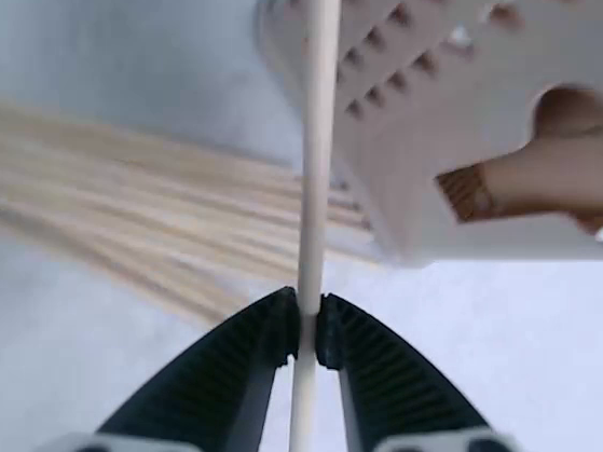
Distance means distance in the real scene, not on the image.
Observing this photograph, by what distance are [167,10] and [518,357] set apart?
10.09 inches

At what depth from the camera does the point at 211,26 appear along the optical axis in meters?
0.223

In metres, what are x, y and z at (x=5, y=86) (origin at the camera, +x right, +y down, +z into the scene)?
(-0.115, -0.054, 0.197)

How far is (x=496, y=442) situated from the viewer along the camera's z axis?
7.7 cm

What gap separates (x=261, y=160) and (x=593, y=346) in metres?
0.237

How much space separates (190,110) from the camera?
0.719 feet

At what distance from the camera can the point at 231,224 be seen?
22.2 centimetres

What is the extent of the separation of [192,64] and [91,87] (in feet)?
0.141

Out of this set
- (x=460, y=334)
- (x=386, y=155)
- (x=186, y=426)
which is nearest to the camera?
(x=186, y=426)

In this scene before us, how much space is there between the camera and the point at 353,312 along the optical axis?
4.81 inches

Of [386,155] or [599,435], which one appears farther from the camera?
[599,435]

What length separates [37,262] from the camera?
19.8cm

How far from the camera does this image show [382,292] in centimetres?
24.7

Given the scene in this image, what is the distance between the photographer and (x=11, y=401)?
193mm

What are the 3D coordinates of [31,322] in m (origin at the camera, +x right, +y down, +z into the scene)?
(-0.105, 0.038, 0.197)

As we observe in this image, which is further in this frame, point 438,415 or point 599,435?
point 599,435

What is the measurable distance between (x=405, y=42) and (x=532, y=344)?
21.2 cm
